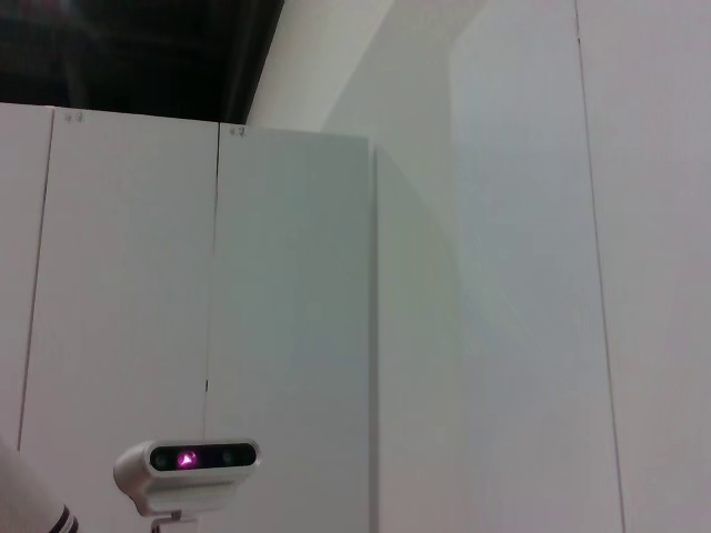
In camera coordinates, point (370, 51) has a depth of 163 cm.
From the viewpoint of this photo, point (132, 365) is 136 cm away.
Between point (598, 425) and point (487, 182), the more distant from the lens is point (487, 182).
Point (132, 365) and point (370, 51) sit about 91 cm from each other.
The distance from the camera to point (359, 304) is 147 cm.
Of point (234, 91) and point (620, 355), the one nearer the lens is point (620, 355).
The Euclidean distance from point (598, 425) to point (234, 91) measures 298 cm.
